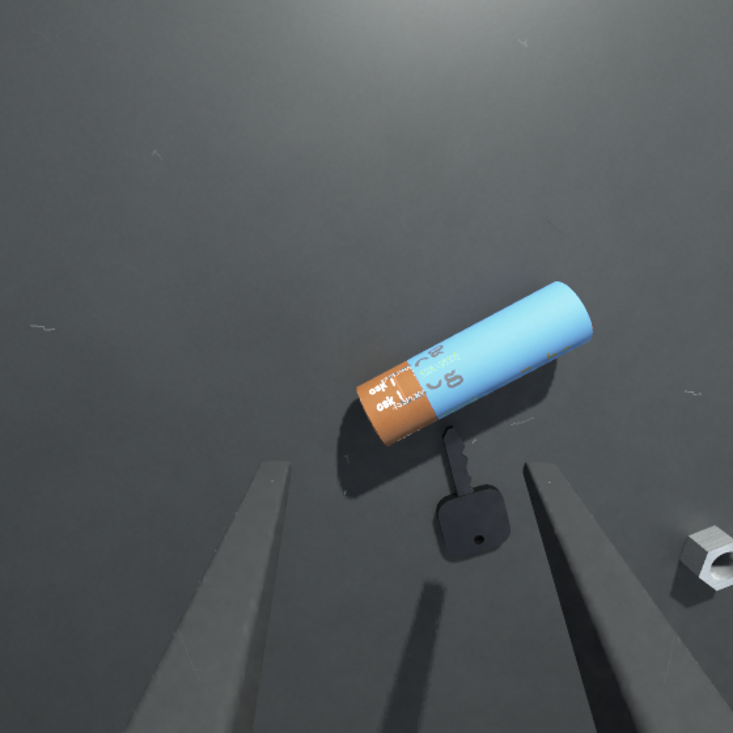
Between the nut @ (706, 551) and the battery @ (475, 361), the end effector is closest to the battery.
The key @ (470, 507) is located 2.3 inches from the end effector's fingertips.
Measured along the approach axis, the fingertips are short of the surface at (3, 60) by 2.5 inches.
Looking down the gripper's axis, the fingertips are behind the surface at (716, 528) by 1.1 inches.
